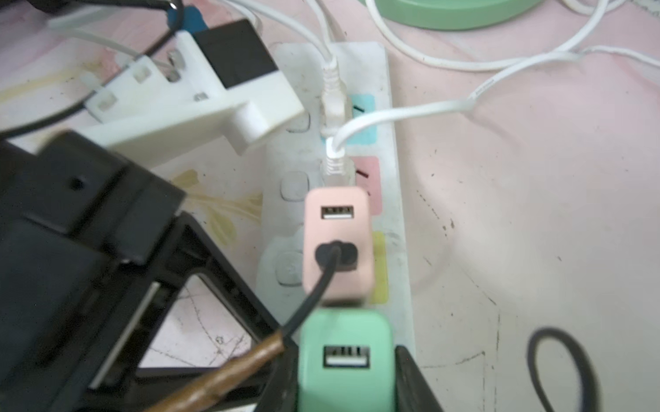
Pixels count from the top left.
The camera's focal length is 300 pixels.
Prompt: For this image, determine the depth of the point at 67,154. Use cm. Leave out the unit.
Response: 7.6

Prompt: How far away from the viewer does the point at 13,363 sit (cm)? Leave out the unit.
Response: 6.5

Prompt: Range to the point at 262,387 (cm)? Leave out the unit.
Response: 11.8

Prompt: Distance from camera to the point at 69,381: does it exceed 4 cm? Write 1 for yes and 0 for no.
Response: 1

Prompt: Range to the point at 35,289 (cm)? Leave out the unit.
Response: 6.8

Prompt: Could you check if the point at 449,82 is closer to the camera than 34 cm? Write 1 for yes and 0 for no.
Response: 1

